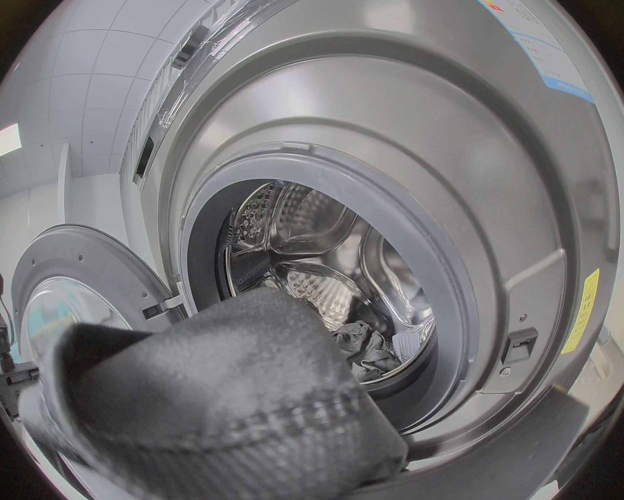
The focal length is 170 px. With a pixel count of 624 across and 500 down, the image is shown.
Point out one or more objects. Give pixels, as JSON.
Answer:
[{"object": "garment", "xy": [223, 395]}]

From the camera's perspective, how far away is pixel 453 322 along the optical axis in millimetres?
71

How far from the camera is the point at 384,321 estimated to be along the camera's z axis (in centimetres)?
40.3

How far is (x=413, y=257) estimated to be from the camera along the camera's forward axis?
76 millimetres

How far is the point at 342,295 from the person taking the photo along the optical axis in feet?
1.506

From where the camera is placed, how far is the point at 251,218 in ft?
1.426

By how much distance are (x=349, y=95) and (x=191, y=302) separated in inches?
11.59

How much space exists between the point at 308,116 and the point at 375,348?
0.357m

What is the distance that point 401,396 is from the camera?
0.445 feet

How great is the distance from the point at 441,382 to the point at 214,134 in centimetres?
26.0

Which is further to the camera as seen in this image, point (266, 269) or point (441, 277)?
point (266, 269)

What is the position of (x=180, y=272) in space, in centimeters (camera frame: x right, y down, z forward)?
(-18.5, 3.1, 20.7)

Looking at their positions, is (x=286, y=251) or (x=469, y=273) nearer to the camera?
(x=469, y=273)

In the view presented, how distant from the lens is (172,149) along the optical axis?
0.147 m

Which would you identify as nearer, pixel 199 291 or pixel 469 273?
pixel 469 273

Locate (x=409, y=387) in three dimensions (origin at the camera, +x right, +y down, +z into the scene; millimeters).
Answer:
(102, 143, 135)

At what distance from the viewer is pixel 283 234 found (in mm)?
503

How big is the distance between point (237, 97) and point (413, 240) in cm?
15.7
